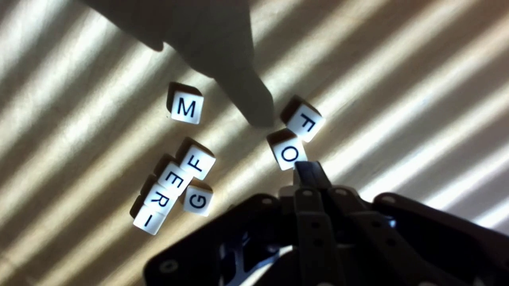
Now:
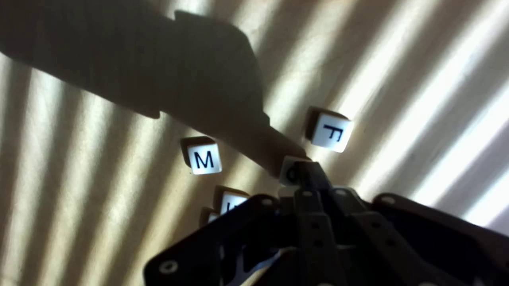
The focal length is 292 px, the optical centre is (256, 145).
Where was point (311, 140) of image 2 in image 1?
[286, 123]
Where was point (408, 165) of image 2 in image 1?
[353, 173]
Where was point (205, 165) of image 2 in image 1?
[185, 113]
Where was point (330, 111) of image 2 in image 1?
[310, 105]
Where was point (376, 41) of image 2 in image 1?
[363, 62]
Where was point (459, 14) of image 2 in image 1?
[426, 65]
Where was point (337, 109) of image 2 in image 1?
[316, 105]
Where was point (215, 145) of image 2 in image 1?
[202, 98]
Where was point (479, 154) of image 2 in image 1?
[406, 181]
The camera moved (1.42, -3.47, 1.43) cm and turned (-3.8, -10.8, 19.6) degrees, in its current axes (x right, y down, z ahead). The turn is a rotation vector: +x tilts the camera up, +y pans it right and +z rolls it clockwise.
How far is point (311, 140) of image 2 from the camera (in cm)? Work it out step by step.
In image 1: (286, 123)
Lens distortion: small
With the camera's turn undone = (286, 123) rotated by (3.8, 10.8, -19.6) degrees = (330, 84)
Shift in y = 84 - 140 = -56 px
Pixels from centre = 84 - 145 = -61 px
Depth = (focal length · move down - pixels from centre · move ahead) / shift = (292 · (-3.47) - (-61) · 1.43) / (-56) = (-1013.24 - (-87.23)) / (-56) = -926.01 / (-56) = 16.5 cm
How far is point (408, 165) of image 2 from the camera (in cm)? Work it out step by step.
In image 1: (353, 173)
Lens distortion: small
With the camera's turn undone = (353, 173) rotated by (3.8, 10.8, -19.6) degrees = (419, 108)
Shift in y = 108 - 165 = -57 px
Pixels from centre = 108 - 145 = -37 px
Depth = (focal length · move down - pixels from centre · move ahead) / shift = (292 · (-3.47) - (-37) · 1.43) / (-57) = (-1013.24 - (-52.91)) / (-57) = -960.33 / (-57) = 16.8 cm
